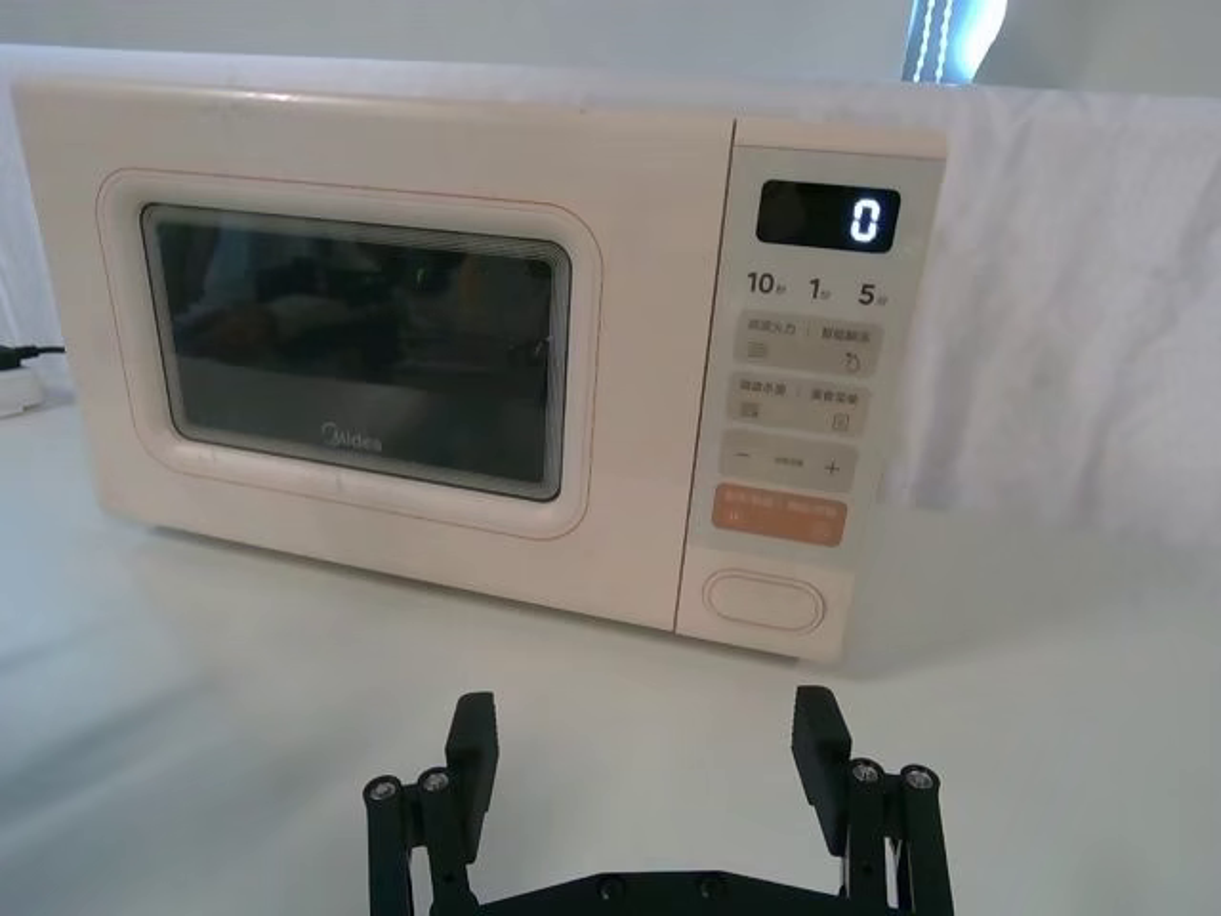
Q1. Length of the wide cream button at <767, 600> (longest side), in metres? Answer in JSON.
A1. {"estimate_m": 0.058}

